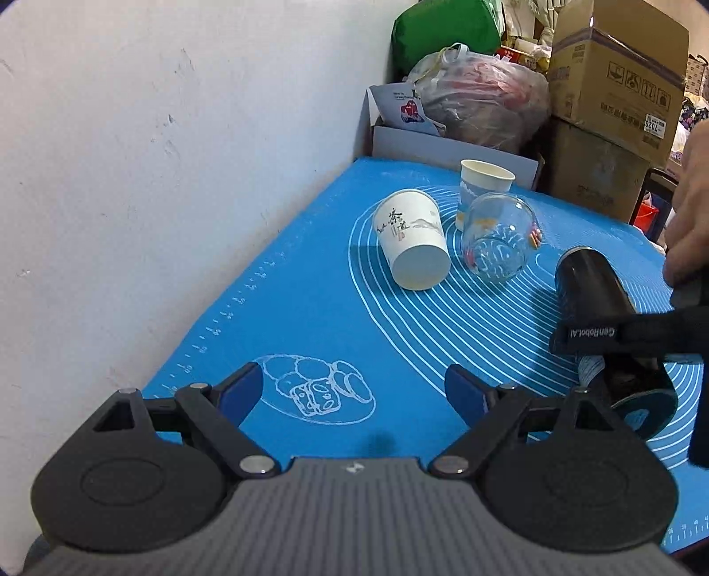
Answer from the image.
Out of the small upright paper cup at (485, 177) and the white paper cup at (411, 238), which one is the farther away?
Ranking the small upright paper cup at (485, 177) and the white paper cup at (411, 238) by depth, the farther comes out as the small upright paper cup.
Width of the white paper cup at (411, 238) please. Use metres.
Width-wise, the white paper cup at (411, 238) comes in at 0.057 m.
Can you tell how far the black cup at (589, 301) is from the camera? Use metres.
Relative to the camera, the black cup at (589, 301) sits at a depth of 0.211 m.
